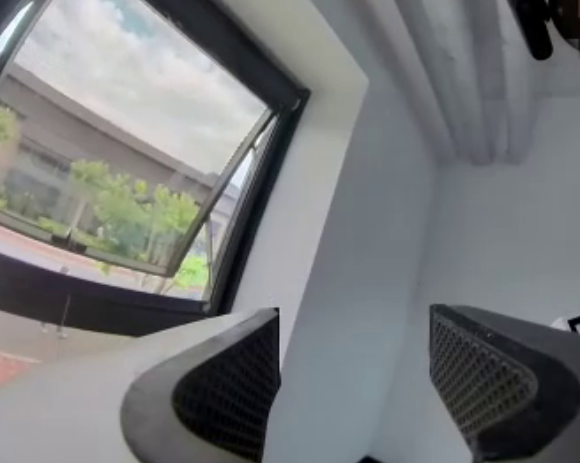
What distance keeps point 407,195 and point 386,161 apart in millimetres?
272

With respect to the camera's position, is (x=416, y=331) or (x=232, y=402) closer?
(x=232, y=402)

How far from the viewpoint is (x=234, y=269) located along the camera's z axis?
84.4 cm

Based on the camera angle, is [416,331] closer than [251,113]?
No

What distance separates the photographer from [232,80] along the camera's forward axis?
780mm

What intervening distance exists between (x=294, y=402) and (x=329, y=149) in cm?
72.9

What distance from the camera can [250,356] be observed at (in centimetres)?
10.5

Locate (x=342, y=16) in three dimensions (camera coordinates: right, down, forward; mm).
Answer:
(111, -558, 551)

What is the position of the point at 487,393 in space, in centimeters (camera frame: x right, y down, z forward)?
(6.4, 6.1, 7.3)

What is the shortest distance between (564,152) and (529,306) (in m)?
0.88

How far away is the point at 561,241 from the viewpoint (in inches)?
35.70

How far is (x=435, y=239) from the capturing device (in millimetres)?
1365

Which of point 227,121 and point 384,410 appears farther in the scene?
point 384,410

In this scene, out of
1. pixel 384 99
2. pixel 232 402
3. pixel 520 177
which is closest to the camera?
pixel 232 402

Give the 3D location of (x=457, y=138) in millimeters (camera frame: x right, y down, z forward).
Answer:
(847, -464, 1131)

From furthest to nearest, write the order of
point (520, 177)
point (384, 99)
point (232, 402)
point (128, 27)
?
point (520, 177) → point (384, 99) → point (128, 27) → point (232, 402)

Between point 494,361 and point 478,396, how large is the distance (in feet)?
0.07

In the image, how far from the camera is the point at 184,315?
0.79 metres

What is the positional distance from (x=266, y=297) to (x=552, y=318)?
1305mm

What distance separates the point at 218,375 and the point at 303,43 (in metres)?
0.77

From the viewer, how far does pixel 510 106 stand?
0.75 m

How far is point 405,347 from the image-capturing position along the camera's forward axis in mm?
1331

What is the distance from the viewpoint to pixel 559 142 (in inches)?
37.54
